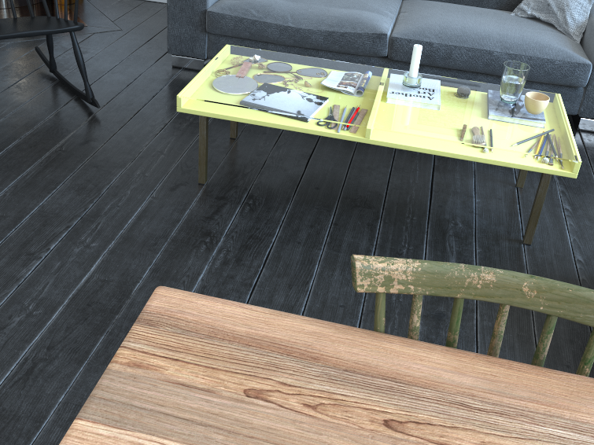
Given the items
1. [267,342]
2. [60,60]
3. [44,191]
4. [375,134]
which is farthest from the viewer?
[60,60]

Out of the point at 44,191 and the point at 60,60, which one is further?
the point at 60,60

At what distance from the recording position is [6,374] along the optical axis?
1850 millimetres

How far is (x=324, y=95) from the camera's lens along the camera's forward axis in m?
12.1

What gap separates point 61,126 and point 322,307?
1.58 metres

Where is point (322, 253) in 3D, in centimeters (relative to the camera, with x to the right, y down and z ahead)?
(9, 11, 245)

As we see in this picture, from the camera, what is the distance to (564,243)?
259 centimetres

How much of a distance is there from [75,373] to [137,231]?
666 millimetres

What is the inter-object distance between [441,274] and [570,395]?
23 cm

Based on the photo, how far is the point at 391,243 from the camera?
2.50m

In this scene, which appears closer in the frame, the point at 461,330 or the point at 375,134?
the point at 461,330

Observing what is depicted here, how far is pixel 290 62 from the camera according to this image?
12883 millimetres

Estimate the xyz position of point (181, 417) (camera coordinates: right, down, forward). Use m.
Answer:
(-0.14, 0.24, 0.89)

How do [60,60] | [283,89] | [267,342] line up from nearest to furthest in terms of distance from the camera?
[267,342] → [60,60] → [283,89]

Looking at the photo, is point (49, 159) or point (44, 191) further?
point (49, 159)

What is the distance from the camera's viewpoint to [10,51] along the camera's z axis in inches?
147

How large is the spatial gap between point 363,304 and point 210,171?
93cm

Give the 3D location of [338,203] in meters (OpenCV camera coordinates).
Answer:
(0.16, -0.08, 2.70)

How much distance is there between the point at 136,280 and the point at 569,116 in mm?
2480

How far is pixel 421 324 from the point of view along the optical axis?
216 centimetres

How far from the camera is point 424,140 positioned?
7.92 ft

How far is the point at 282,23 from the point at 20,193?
1586 mm

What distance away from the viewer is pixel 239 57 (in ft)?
40.0
